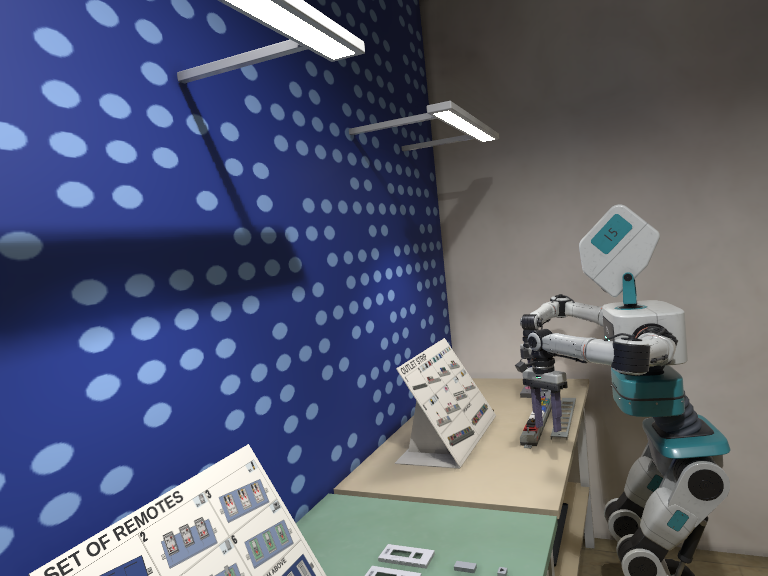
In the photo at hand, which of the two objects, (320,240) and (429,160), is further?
(429,160)

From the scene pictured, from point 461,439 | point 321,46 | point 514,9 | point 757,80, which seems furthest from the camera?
point 514,9

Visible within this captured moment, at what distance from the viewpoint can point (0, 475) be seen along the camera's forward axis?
81.7 cm

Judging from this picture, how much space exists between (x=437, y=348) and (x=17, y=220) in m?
1.498

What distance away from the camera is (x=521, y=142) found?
262.0 cm

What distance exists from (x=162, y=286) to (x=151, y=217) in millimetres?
139

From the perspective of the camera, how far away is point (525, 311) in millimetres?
2700

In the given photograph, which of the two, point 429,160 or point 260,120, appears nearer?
point 260,120

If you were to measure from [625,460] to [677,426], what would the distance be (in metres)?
0.891

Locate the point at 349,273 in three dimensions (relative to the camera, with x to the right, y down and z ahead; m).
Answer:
(-0.116, -0.049, 1.874)

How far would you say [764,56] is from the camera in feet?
7.260

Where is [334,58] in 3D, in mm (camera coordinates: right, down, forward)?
(-101, -469, 1136)

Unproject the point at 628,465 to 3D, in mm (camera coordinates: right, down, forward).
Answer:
(1140, 828, 2590)

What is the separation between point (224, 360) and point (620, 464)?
2.091 meters

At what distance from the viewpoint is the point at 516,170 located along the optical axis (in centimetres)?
264.3

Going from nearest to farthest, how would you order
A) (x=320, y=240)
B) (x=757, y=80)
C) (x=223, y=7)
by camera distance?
(x=223, y=7), (x=320, y=240), (x=757, y=80)

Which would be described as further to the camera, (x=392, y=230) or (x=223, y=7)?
(x=392, y=230)

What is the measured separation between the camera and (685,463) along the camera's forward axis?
1735 mm

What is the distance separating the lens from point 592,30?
244.7 cm

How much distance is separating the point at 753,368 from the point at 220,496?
7.416 feet

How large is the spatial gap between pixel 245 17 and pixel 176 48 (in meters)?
0.308

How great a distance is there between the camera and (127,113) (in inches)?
42.11

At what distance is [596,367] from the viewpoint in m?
2.598
